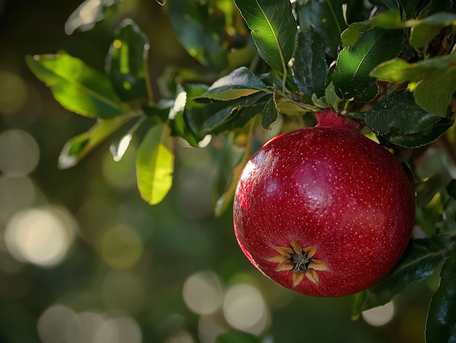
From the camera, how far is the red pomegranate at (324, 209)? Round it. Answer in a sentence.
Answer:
It's about 13 inches away.
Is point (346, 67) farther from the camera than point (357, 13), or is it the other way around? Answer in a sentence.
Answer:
Point (357, 13) is farther.
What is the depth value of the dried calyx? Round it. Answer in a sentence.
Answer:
I'd say 14 inches.
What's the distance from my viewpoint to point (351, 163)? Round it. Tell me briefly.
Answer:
Roughly 13 inches from the viewpoint.
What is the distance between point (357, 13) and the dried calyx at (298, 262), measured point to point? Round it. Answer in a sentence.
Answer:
I'd say 6 inches.
